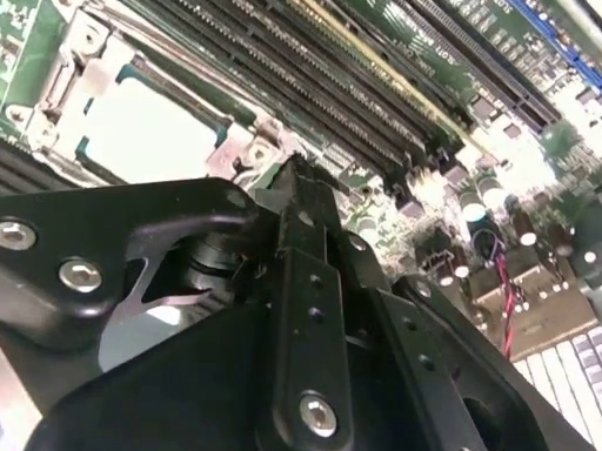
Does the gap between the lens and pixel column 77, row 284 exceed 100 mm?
no
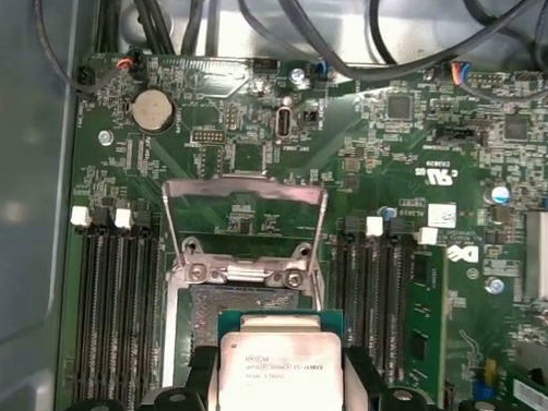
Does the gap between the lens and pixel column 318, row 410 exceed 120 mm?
yes
